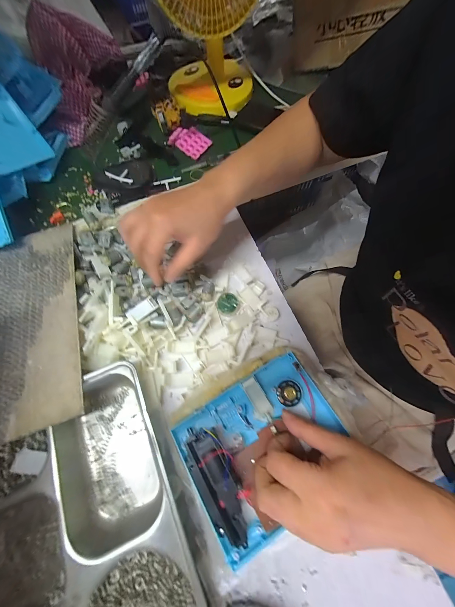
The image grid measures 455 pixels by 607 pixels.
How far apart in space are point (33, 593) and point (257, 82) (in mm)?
918

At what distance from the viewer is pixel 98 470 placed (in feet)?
0.851

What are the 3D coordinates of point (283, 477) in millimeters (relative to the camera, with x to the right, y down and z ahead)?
(47, 146, 185)

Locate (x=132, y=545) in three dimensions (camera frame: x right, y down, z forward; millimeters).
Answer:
(-90, 230, 210)

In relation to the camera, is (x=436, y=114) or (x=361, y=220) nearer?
(x=436, y=114)

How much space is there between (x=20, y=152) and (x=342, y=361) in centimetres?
64.8

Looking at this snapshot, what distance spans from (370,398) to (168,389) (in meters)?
0.294

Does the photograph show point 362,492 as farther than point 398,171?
No

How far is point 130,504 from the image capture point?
24.4 centimetres

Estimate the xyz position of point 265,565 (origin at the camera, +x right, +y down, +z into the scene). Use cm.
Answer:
(4.0, 27.4, 23.1)

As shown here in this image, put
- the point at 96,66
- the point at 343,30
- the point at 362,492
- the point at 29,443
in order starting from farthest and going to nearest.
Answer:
the point at 96,66, the point at 343,30, the point at 29,443, the point at 362,492

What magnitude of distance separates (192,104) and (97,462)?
26.55 inches

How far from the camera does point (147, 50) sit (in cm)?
29.3

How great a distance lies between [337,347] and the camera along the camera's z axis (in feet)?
1.220

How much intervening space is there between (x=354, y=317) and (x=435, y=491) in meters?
0.237

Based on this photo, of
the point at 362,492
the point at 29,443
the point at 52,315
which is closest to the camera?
the point at 362,492

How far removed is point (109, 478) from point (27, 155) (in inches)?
20.55

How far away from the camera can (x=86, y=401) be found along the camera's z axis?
0.278 metres

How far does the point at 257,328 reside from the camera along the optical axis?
31.7 centimetres

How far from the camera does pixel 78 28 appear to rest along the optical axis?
0.509 metres

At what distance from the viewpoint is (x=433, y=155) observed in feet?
0.948

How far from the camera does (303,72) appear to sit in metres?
0.556

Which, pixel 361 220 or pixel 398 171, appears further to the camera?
pixel 361 220
